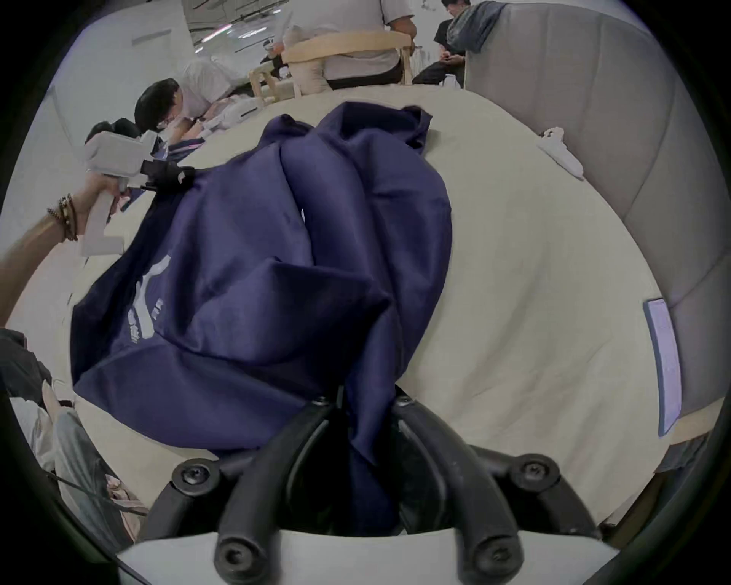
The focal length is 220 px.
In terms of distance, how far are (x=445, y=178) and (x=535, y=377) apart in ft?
0.671

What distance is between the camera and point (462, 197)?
186 millimetres

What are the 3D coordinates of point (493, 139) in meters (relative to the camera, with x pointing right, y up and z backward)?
(0.210, 0.251, -0.255)

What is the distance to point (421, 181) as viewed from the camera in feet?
0.581

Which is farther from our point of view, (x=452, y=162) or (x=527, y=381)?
(x=452, y=162)

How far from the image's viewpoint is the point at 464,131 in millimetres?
269

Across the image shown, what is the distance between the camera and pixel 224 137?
0.438 metres

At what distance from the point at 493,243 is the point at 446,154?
0.504 ft

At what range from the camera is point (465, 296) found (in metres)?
0.144

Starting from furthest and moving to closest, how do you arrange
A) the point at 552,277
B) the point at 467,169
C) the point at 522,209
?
the point at 467,169 → the point at 522,209 → the point at 552,277

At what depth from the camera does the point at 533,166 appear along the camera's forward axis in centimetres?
21.6

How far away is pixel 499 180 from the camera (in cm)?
19.8

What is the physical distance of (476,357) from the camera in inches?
4.98

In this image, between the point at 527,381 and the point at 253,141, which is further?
the point at 253,141

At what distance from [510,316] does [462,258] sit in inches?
2.27

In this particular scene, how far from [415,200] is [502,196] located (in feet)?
0.342

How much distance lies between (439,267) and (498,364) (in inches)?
3.19

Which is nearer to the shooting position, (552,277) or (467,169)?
(552,277)

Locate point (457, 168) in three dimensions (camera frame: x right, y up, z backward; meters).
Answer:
(0.108, 0.146, -0.212)

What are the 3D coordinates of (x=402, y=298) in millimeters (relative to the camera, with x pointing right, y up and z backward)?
(25, -4, -147)

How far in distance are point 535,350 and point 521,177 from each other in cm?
21.7

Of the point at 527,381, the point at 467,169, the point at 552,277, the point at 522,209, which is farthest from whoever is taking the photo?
the point at 467,169

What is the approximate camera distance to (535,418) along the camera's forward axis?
9.8 centimetres
